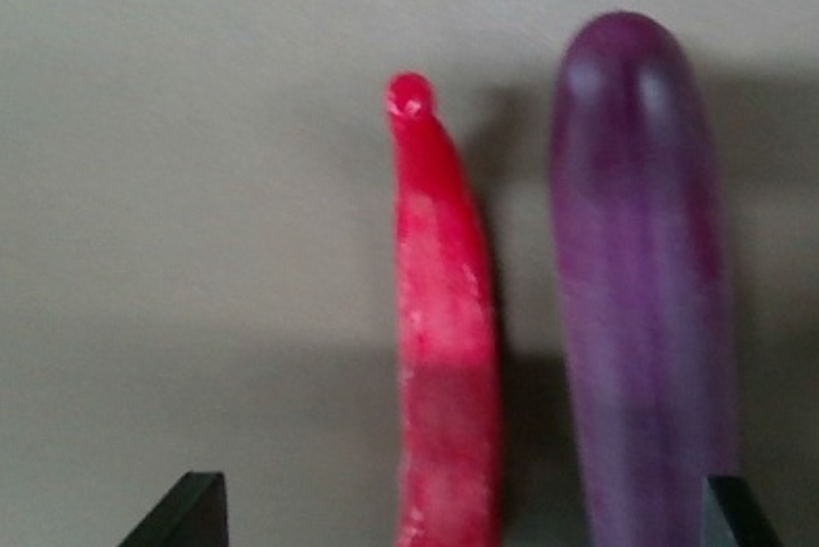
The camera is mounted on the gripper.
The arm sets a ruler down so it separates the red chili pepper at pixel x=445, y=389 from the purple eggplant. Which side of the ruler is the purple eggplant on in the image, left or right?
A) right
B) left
A
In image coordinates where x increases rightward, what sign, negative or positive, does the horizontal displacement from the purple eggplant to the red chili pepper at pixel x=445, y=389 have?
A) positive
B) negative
B
